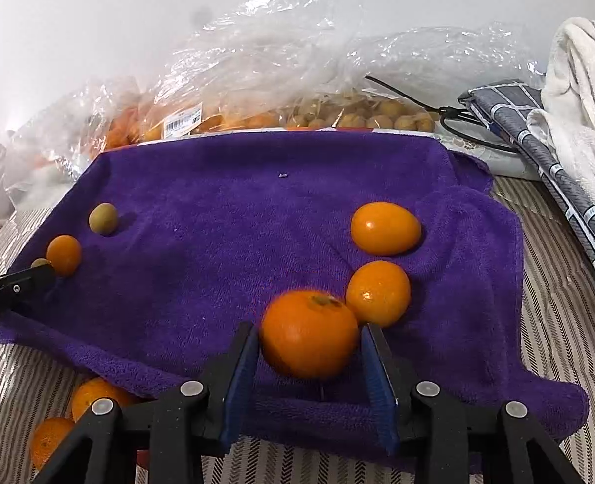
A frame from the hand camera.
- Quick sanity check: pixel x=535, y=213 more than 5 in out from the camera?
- yes
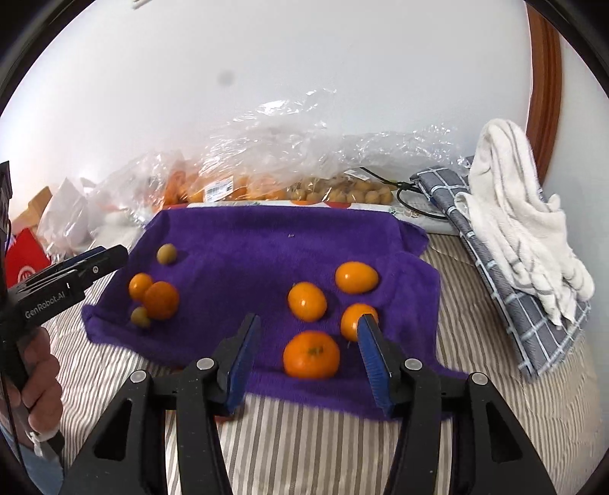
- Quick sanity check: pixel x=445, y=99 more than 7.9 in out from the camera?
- yes
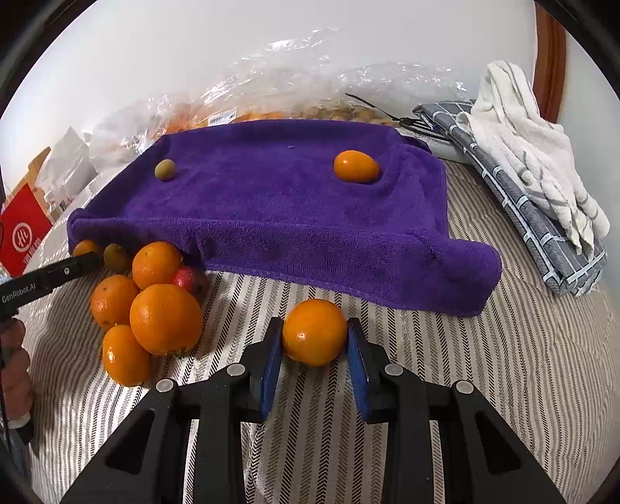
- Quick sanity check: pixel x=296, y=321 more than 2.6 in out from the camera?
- yes
